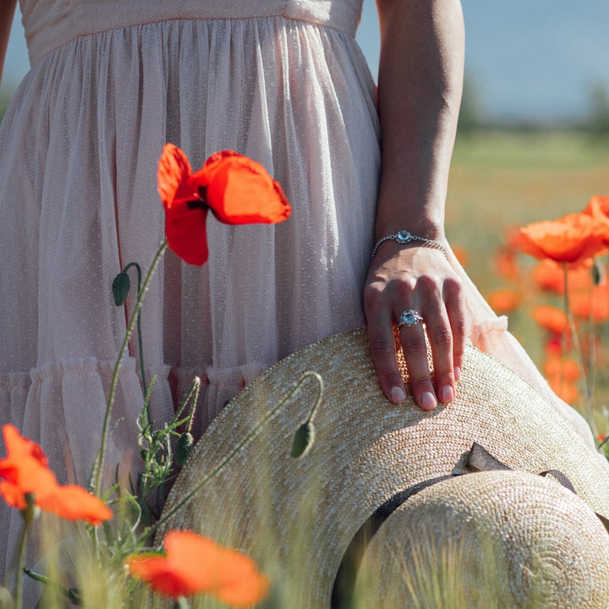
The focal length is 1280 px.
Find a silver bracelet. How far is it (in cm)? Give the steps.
Location: (407, 239)
Opposite edges: (378, 240), (443, 247)
Size in pixels = √((443 − 378)² + (247 − 240)²) = 65 px
Physical size ≈ 5.6 cm
Depth = focal length × physical size ÷ size in pixels = 1280 × 5.6 ÷ 65 = 110.3 cm
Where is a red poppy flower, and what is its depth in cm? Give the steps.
Location: (200, 571)
Opposite edges: (129, 557), (268, 584)
Size in pixels = √((268 − 129)² + (584 − 557)²) = 142 px
Physical size ≈ 7.5 cm
Depth = focal length × physical size ÷ size in pixels = 1280 × 7.5 ÷ 142 = 67.6 cm
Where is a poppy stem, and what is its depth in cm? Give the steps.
Location: (114, 375)
Opposite edges: (94, 494), (165, 240)
Size in pixels = √((165 − 94)² + (494 − 240)²) = 264 px
Physical size ≈ 15.8 cm
Depth = focal length × physical size ÷ size in pixels = 1280 × 15.8 ÷ 264 = 76.6 cm
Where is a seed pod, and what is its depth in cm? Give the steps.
Location: (303, 440)
Opposite edges: (295, 458), (310, 421)
Size in pixels = √((310 − 295)² + (458 − 421)²) = 40 px
Physical size ≈ 2.4 cm
Depth = focal length × physical size ÷ size in pixels = 1280 × 2.4 ÷ 40 = 76.8 cm
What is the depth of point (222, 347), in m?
1.05
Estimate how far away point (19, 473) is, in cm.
71.9
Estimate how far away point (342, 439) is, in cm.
99.9
